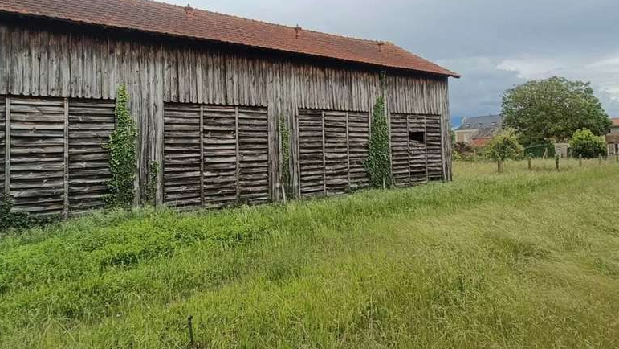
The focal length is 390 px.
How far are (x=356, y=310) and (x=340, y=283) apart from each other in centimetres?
64

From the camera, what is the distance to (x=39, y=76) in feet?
30.7

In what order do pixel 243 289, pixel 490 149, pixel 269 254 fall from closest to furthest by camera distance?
pixel 243 289, pixel 269 254, pixel 490 149

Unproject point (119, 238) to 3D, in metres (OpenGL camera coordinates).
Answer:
(-3.12, -1.02, -7.18)

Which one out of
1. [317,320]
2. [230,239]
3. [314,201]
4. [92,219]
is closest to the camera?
[317,320]

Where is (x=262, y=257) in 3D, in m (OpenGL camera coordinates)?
(-0.66, -1.20, -6.09)

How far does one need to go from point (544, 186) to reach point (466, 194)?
3419mm

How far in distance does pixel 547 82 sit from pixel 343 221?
47.0m

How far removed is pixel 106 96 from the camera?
33.0ft

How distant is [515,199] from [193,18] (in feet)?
35.1

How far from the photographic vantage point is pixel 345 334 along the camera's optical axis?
3499 millimetres

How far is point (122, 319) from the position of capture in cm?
430

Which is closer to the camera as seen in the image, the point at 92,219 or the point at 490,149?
the point at 92,219

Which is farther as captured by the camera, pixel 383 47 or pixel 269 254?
pixel 383 47

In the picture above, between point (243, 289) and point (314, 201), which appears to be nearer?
point (243, 289)

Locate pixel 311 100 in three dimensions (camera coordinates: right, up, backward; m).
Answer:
(0.13, 2.49, -12.97)

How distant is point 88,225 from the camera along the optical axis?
8540 millimetres

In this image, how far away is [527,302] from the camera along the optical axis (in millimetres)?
3672

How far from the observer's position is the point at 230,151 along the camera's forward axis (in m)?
11.7

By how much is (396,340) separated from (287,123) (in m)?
9.80

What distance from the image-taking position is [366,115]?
14.2 metres

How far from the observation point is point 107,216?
9143mm

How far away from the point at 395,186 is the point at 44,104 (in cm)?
1074
